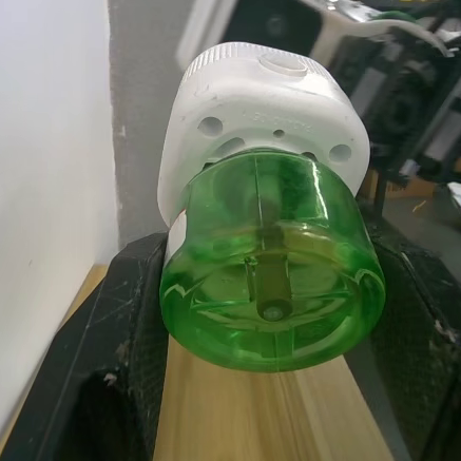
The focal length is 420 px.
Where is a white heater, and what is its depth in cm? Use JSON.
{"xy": [263, 115], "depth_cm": 9.0}
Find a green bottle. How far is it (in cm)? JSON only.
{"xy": [267, 262], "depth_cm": 6.9}
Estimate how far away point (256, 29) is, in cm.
14.5
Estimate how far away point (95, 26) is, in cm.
52.5
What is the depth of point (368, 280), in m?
0.07
